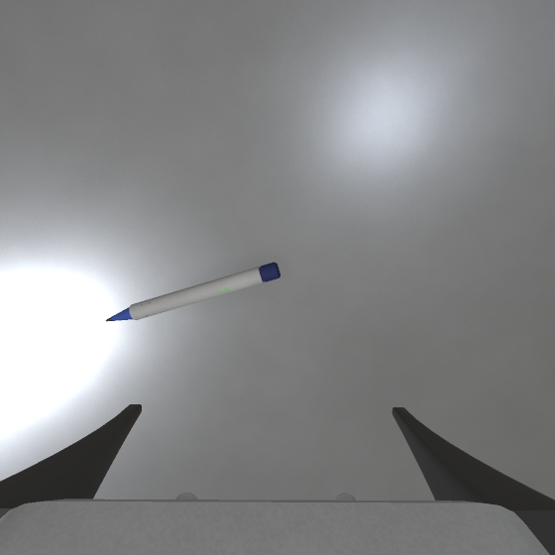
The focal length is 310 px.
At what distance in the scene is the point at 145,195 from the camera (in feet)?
0.47

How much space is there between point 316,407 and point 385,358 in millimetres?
45

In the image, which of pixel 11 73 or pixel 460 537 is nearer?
pixel 460 537

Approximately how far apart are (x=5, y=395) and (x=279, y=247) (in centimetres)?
16.6

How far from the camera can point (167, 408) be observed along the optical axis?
0.17 meters

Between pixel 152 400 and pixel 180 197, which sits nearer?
pixel 180 197

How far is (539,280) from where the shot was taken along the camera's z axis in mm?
152

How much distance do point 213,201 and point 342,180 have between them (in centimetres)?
6.0

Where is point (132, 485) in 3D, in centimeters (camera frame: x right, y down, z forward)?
(-8.3, 11.8, 17.7)

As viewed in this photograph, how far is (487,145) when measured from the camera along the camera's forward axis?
13.9 centimetres

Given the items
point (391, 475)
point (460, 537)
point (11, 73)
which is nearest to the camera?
point (460, 537)

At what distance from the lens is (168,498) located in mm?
179

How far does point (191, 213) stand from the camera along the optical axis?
14.5 cm

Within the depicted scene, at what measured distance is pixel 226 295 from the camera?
0.15m

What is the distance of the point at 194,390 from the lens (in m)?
0.16

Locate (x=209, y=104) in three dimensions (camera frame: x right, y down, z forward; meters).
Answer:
(-0.030, -0.075, 0.135)

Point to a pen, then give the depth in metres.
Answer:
(199, 292), 0.145 metres

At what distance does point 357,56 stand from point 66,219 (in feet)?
0.49
